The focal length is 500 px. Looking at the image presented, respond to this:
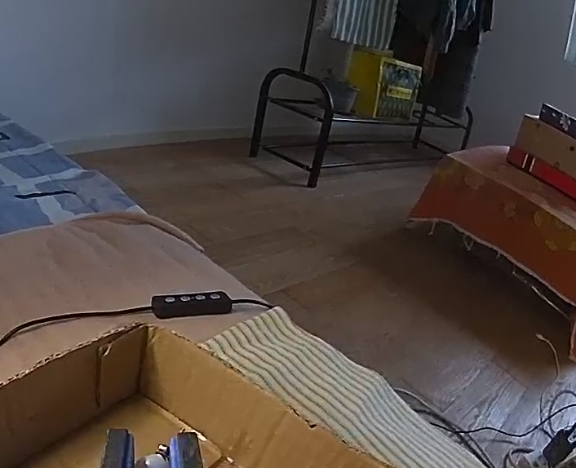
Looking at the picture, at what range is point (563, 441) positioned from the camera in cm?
76.5

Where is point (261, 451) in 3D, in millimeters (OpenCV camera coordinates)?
(-12, 127, 279)

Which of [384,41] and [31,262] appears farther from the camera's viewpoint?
[384,41]

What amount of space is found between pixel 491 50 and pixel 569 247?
180.7 centimetres

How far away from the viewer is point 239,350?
396 millimetres

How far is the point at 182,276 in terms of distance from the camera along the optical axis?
1.581ft

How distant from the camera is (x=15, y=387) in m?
0.223

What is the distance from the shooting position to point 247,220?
4.807ft

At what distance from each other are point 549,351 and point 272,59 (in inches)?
64.26

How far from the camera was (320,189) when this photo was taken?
1.853 m

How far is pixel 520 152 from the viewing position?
1.712 m

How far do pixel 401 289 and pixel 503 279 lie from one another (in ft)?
1.668

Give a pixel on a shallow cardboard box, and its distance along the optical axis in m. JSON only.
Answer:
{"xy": [310, 433], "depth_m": 0.262}

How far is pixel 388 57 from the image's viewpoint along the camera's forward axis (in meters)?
2.098

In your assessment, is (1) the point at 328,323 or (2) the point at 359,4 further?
(2) the point at 359,4

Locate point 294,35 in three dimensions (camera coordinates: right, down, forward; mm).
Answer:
(74, -930, 2251)

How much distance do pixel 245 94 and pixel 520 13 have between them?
5.886 feet

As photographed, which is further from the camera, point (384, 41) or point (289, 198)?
point (384, 41)
